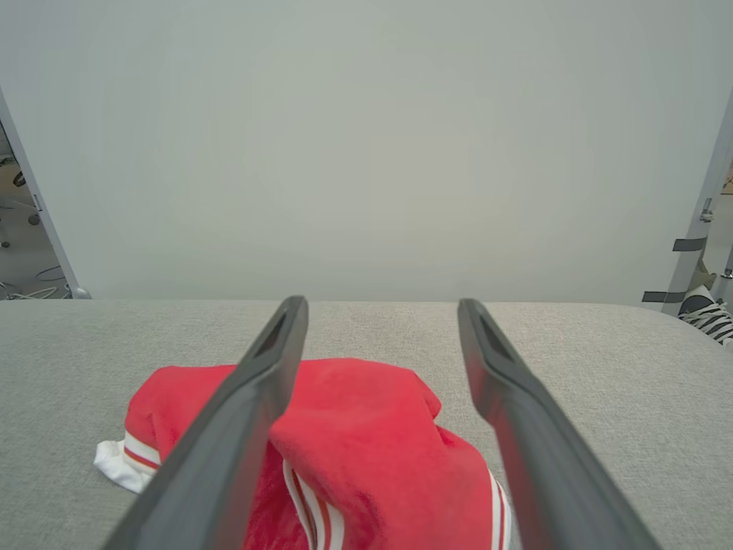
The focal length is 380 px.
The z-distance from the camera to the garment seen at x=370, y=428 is 165 millimeters.
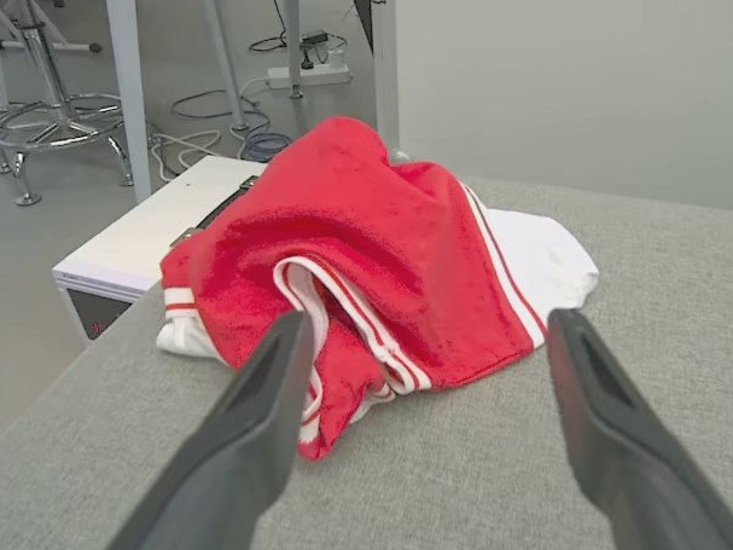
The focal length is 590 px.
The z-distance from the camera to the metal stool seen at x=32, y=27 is 1164 millimeters.
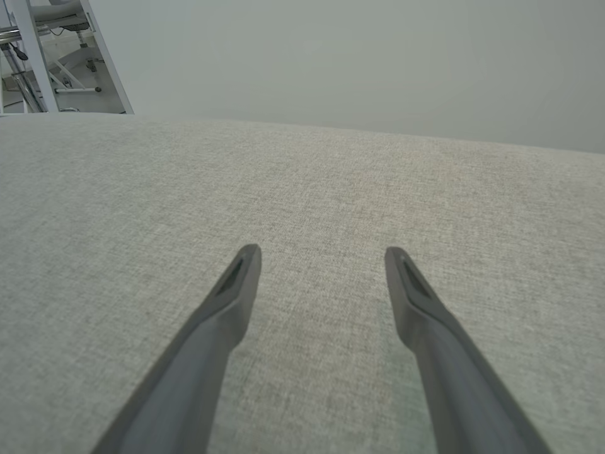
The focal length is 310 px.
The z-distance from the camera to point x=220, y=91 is 576 millimeters.
